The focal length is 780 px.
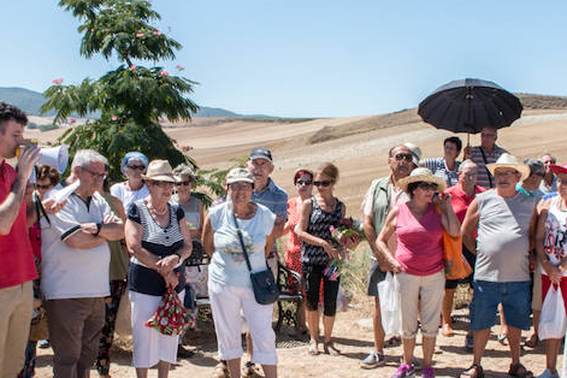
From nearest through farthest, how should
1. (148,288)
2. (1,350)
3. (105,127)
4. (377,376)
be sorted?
(1,350) → (148,288) → (377,376) → (105,127)

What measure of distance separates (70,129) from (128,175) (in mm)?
3053

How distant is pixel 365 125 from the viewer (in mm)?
58718

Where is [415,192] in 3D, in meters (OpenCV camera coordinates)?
(1.12, 0.03, 6.64)

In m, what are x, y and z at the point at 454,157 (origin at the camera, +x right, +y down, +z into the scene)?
(1.93, -0.36, 8.90)

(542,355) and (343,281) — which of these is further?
(343,281)

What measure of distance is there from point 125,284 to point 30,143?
2513 mm

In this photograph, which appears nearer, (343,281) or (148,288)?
(148,288)

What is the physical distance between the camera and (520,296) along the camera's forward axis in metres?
6.72

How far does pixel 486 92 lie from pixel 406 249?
3206 mm

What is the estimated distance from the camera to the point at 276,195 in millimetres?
7386

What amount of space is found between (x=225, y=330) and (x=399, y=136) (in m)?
42.9

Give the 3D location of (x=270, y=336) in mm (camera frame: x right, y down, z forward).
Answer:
(-107, 1190, 6247)

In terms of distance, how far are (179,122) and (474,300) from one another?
467 centimetres

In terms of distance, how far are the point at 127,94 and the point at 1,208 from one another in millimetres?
5294

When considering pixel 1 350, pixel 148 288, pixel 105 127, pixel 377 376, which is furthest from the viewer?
pixel 105 127

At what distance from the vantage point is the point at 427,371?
679 cm

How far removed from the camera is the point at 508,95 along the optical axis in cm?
911

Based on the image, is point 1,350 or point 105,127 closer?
point 1,350

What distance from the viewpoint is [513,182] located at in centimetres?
676

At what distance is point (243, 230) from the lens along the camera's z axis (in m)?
6.13

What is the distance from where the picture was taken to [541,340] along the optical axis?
821 cm

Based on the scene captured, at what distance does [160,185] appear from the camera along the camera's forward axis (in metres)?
5.95
